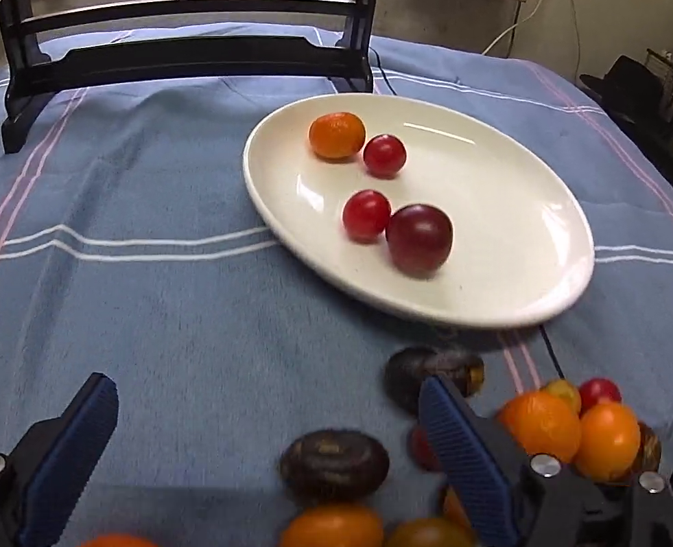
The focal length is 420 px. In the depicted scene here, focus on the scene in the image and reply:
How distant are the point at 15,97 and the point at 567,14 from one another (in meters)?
1.398

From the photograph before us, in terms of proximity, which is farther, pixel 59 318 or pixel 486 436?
pixel 59 318

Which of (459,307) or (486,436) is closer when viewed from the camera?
(486,436)

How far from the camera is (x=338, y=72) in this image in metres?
0.394

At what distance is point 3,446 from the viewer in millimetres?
136

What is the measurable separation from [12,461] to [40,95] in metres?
0.423

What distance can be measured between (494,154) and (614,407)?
249 mm

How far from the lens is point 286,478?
0.146 metres

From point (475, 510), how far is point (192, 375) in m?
0.145

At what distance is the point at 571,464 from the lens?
0.548 ft

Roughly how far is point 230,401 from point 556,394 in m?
0.150

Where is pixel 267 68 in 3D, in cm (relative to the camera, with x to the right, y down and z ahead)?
(-6.2, -20.1, 37.6)

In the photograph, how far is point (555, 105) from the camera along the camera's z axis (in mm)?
539

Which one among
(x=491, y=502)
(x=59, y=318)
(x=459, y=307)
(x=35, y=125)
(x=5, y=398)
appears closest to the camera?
(x=491, y=502)

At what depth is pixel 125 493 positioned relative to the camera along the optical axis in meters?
0.141

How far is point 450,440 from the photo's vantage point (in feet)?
0.319

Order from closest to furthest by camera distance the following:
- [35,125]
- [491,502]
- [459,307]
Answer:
[491,502]
[459,307]
[35,125]

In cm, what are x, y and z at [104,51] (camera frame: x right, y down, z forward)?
(-21.5, -21.6, 32.0)

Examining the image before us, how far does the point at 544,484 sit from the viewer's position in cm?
6.9

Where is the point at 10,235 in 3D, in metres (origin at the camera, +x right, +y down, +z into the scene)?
(-0.213, -0.025, 0.217)

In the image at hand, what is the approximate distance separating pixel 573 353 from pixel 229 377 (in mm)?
205

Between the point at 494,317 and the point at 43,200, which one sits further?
the point at 43,200

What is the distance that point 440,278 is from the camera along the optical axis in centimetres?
25.0
